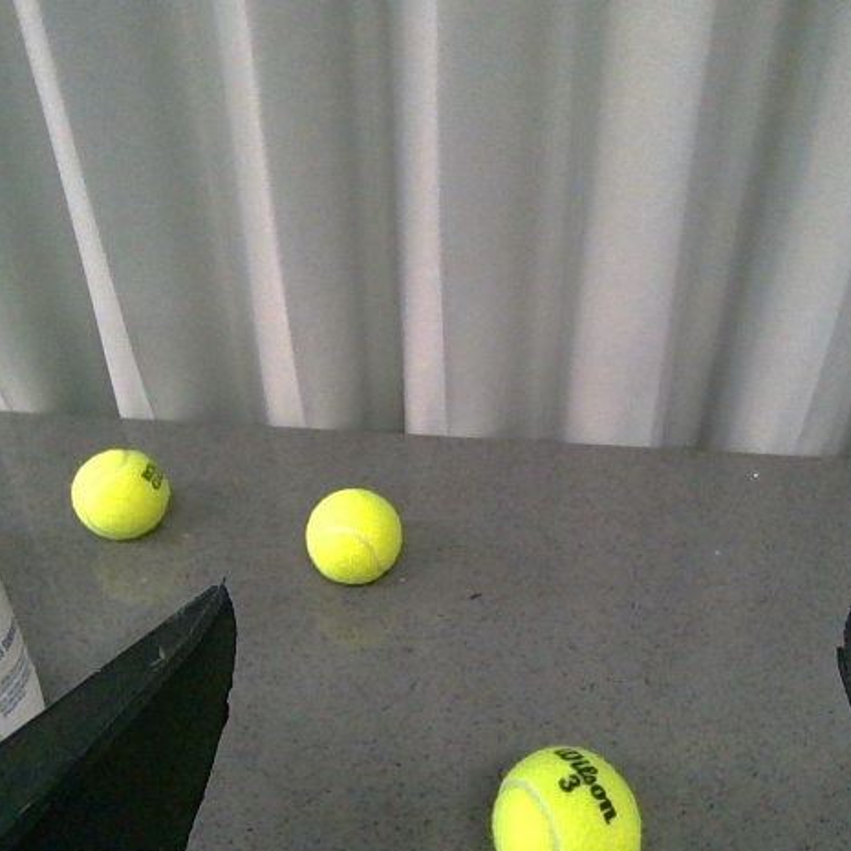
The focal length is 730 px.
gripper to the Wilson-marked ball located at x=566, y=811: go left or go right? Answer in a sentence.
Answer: To bring the tool in line with the Wilson-marked ball located at x=566, y=811, nudge it right.
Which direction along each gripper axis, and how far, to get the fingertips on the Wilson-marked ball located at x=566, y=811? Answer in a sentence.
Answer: The fingertips will meet the Wilson-marked ball located at x=566, y=811 after a gripper-frame move of 1.3 inches to the right, 8.7 inches down and 4.5 inches forward.
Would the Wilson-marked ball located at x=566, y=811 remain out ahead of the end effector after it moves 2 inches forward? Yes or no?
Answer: Yes
